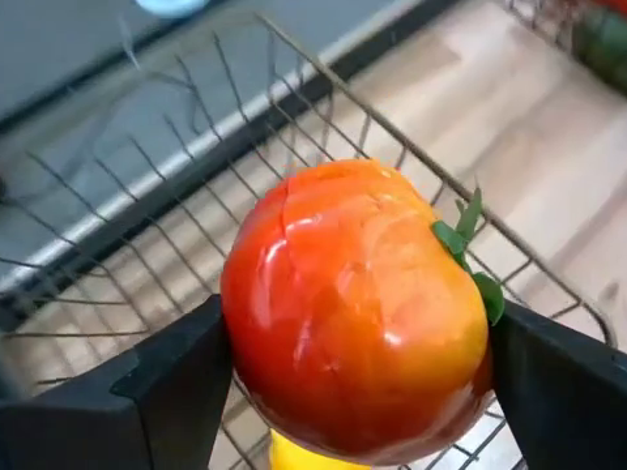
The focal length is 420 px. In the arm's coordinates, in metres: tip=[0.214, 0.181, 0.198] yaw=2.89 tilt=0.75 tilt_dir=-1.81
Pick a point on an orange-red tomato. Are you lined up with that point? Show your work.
Orange-red tomato: at (355, 311)
Going straight down, the gripper lands at: (360, 312)
Offset right in the image ≈ -0.003 m
Offset up in the image ≈ -0.007 m
Image right, in the arm's axes = (cos(yaw), sin(yaw)) = (cos(2.89), sin(2.89)) = (-0.969, 0.249)
Image up, in the arm's axes = (-sin(yaw), cos(yaw)) = (-0.249, -0.969)
Move = offset right × image right + offset up × image up = -0.003 × (-0.969, 0.249) + (-0.007) × (-0.249, -0.969) = (0.005, 0.006) m
Goal = tip + move = (0.214, 0.181) + (0.005, 0.006) = (0.219, 0.187) m
Length of the move = √(0.005² + 0.006²) = 0.008 m
Lined up (within 0.02 m)? 0.008 < 0.02, so yes
